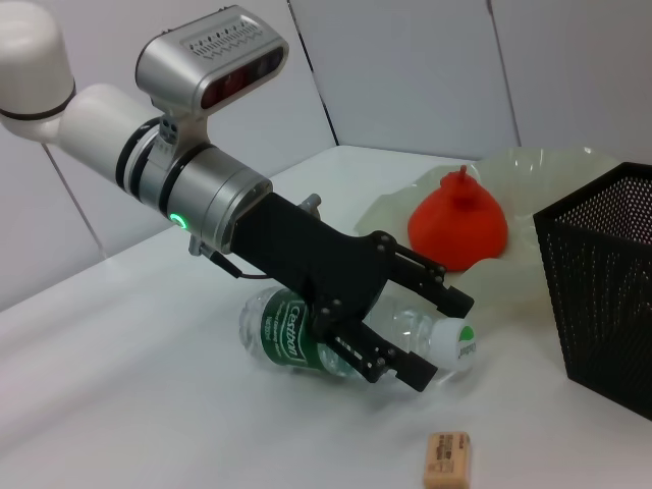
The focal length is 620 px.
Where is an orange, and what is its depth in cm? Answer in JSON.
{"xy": [459, 217], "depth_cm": 50.6}
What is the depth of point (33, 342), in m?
0.70
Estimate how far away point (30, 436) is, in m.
0.52
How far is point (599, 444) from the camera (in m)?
0.33
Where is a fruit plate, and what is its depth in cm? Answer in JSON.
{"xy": [555, 179], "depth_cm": 55.3}
